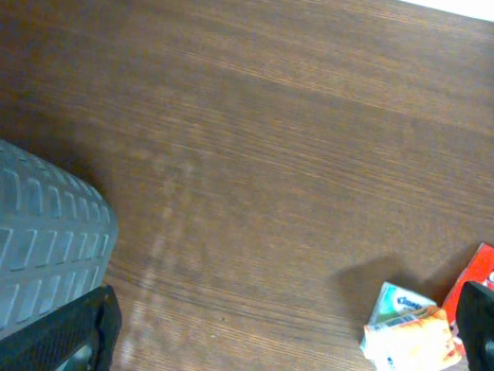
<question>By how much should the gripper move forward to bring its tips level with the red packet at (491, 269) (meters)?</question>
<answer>0.217 meters.</answer>
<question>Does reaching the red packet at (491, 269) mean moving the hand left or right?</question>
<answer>Right.</answer>
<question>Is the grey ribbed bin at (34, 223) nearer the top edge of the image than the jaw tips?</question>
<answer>Yes.</answer>
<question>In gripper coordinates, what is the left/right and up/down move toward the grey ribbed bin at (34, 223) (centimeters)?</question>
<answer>17.0 centimeters to the left; 5.2 centimeters down.</answer>
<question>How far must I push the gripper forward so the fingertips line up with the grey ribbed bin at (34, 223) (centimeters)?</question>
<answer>11.9 centimeters.</answer>
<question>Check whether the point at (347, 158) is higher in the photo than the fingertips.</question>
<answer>Yes.</answer>
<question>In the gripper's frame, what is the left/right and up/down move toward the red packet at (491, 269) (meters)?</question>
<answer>0.215 meters to the right; 0.175 meters down.</answer>
